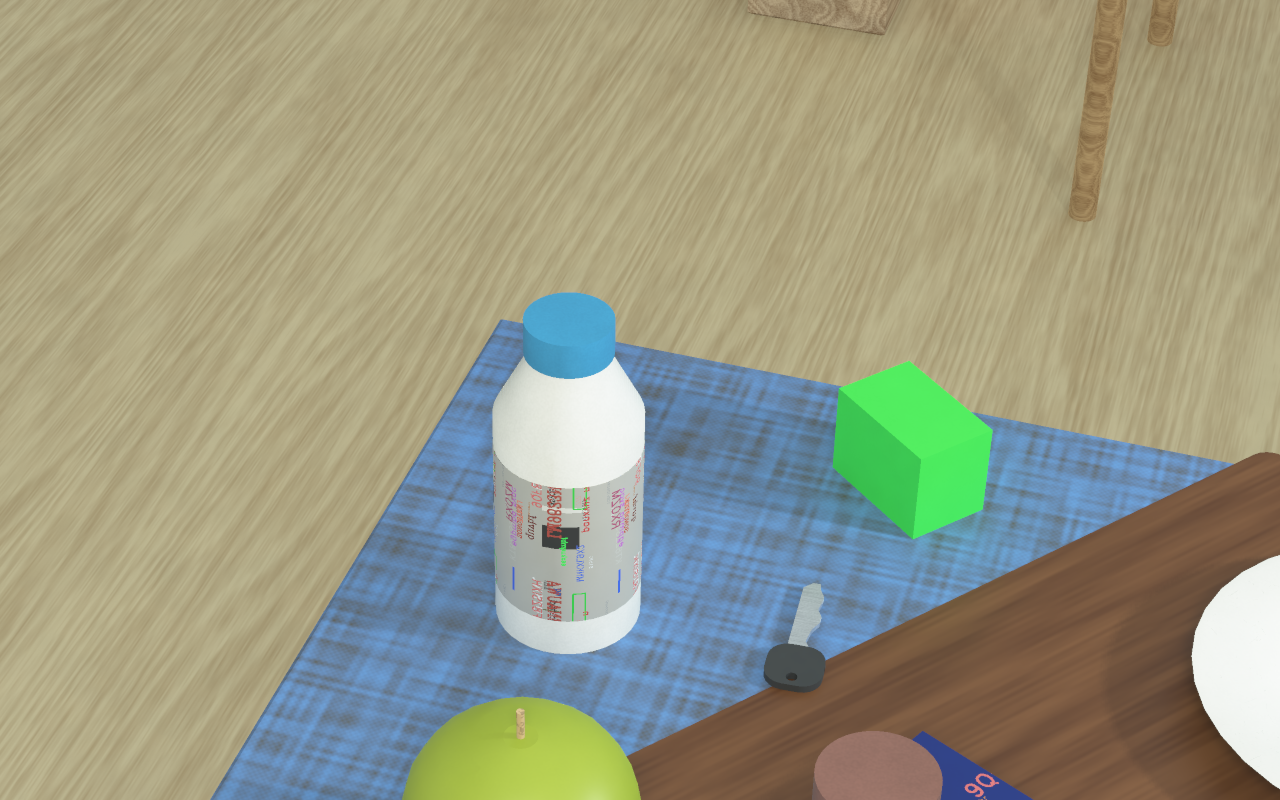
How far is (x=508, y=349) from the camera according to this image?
1.063m

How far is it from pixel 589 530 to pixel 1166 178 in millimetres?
1982

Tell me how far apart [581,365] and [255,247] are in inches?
71.65

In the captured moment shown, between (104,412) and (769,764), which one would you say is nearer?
(769,764)

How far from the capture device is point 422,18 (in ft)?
9.869

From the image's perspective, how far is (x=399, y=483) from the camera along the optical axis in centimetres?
235.4

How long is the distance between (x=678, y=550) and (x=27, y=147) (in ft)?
6.391

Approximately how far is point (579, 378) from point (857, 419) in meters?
0.152

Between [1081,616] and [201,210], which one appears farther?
[201,210]

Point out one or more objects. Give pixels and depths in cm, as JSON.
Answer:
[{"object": "block", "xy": [911, 449], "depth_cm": 95.7}, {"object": "bottle", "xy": [568, 482], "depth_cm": 87.7}]

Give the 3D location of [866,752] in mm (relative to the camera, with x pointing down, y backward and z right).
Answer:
(83, -634, 53)

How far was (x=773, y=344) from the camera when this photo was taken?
99.56 inches

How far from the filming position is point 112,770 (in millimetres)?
2070

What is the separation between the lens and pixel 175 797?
2048 millimetres

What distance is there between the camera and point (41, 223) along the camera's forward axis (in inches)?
105.00

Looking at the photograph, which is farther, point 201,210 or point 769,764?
point 201,210

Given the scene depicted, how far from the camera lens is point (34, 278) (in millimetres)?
2591

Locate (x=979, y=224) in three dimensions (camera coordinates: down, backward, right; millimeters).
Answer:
(-176, -2698, 341)
